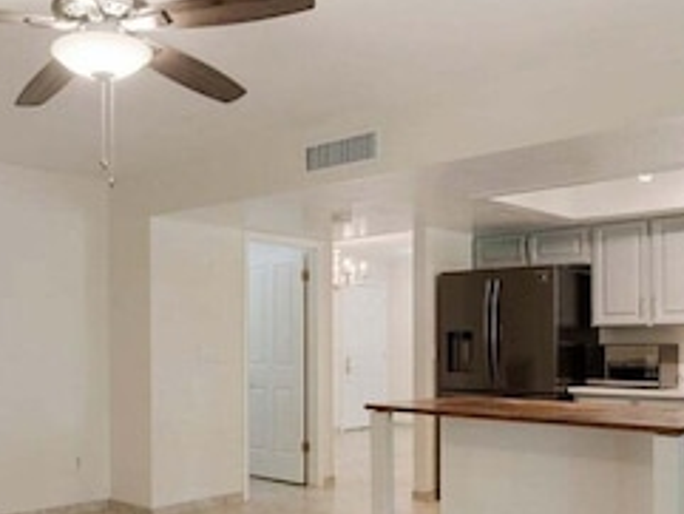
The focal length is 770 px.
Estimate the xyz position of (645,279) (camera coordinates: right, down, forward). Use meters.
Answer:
(2.16, 0.21, 5.83)

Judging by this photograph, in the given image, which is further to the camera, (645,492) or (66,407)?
(66,407)

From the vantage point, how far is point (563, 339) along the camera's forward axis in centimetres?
579

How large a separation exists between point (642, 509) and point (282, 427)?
4037 millimetres

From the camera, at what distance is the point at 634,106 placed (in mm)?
3309

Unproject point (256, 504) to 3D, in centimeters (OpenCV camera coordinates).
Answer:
(-69, 197, 587)

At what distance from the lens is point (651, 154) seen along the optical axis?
383 centimetres

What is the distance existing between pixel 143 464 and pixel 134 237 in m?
1.66

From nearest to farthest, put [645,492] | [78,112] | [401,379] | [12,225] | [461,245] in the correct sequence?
1. [645,492]
2. [78,112]
3. [12,225]
4. [461,245]
5. [401,379]

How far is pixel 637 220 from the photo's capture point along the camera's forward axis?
5.92 meters

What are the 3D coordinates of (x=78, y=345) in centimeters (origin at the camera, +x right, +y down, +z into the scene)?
(-198, 67, 553)

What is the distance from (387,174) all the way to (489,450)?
1.50m

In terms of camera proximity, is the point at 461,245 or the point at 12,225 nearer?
the point at 12,225

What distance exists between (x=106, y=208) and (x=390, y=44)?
3220mm

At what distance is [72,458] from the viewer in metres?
5.37

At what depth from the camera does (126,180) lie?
564 centimetres

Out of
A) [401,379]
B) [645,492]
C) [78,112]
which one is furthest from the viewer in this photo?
[401,379]

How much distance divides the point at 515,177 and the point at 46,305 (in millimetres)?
3290

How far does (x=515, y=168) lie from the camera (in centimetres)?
408

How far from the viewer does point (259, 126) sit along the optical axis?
4.48m

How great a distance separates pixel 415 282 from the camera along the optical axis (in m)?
6.30

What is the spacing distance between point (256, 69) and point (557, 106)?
132cm
